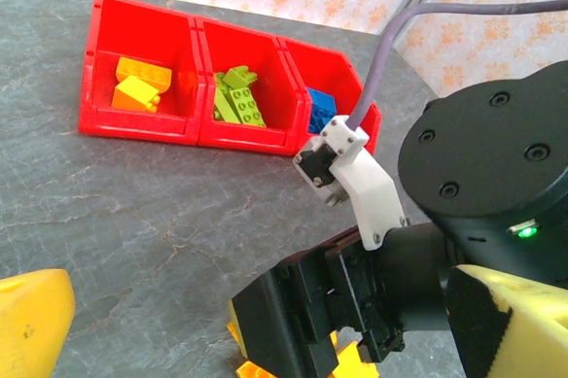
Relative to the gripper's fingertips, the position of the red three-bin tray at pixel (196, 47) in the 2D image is higher.
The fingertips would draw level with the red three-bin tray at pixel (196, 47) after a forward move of 0.382 meters.
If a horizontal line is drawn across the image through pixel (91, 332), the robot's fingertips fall above it.
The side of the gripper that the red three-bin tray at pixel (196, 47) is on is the left.
